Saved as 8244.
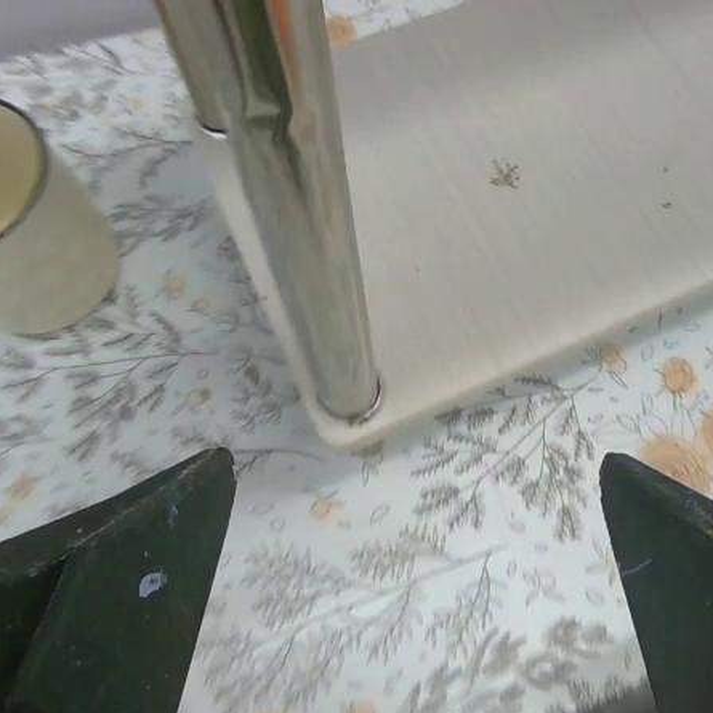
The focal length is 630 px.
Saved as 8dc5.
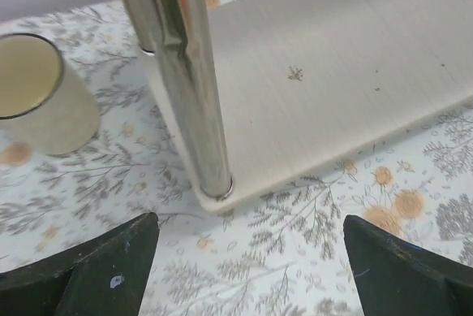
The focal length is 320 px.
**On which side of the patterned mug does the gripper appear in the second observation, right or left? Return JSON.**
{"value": "right"}

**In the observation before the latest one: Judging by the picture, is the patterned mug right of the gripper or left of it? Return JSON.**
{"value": "left"}

